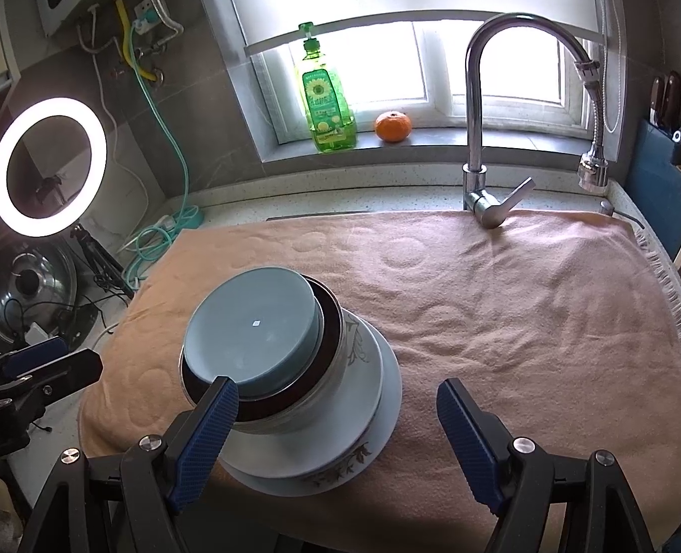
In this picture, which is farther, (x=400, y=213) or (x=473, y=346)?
(x=400, y=213)

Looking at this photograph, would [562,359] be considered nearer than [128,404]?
Yes

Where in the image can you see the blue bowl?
[254, 333]

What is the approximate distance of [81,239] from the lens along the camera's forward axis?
1.547 ft

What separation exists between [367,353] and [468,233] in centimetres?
25.2

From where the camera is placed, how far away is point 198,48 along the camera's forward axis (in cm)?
46.5

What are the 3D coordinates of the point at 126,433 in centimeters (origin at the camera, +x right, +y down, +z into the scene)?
(-28.3, 20.2, 29.6)

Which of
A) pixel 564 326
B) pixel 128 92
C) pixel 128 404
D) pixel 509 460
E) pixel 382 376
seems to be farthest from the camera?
pixel 128 92

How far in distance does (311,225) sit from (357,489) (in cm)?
40.4

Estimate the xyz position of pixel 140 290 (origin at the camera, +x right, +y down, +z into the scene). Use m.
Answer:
(-0.373, 0.019, 0.490)

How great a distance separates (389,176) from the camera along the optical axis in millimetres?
608

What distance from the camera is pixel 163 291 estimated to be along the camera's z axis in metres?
0.479

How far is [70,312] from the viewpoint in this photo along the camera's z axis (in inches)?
21.83

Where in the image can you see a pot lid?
(26, 296)

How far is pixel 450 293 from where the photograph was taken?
34.7cm

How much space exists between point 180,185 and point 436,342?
0.778m

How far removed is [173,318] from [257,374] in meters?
0.320

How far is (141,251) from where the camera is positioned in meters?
0.607

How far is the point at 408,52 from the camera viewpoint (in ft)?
1.756
